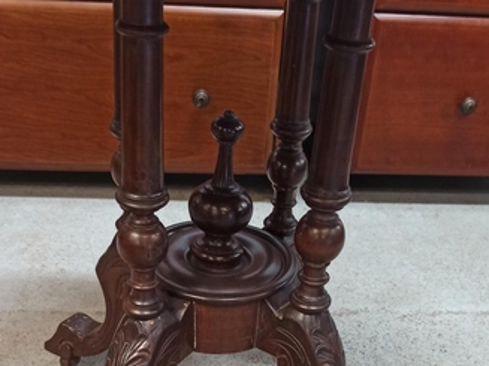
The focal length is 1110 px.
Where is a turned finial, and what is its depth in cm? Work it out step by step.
Pixel: (222, 202)
Endpoints: (214, 266), (229, 109)
Size in pixels = √((229 - 214)² + (266 - 109)²) = 158 px
Actual size ≈ 17.0 cm
Distance = focal length · actual size / size in pixels = 1110 · 17.0 / 158 = 119.4 cm
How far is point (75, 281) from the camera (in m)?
1.649
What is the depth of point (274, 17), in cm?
172.5
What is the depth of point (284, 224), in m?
1.335
